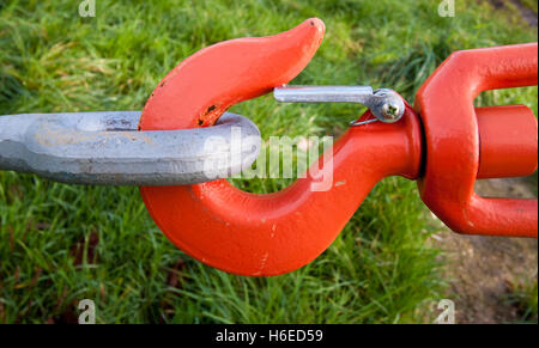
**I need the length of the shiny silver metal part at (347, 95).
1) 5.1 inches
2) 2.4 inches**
2

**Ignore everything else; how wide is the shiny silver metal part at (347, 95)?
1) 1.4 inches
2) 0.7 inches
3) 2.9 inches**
2

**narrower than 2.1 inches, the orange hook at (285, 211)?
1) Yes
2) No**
2

